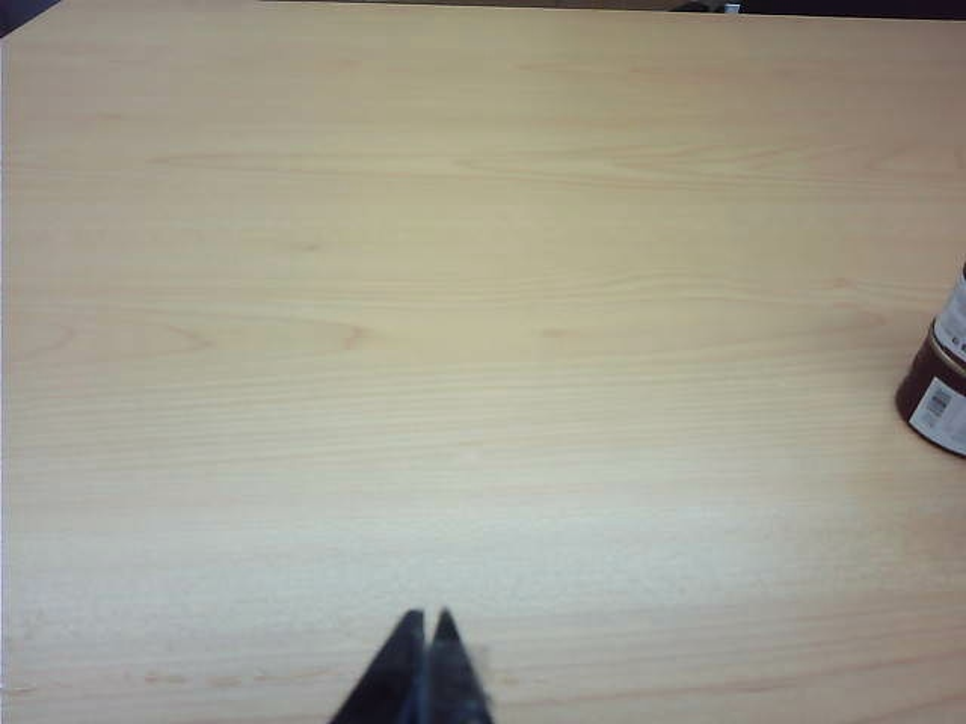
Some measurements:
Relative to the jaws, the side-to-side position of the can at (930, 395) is 18 cm to the right.
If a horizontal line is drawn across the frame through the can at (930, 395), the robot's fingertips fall below it.
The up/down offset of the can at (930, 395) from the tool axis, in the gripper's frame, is 7 cm down.
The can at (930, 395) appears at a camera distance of 28 cm.
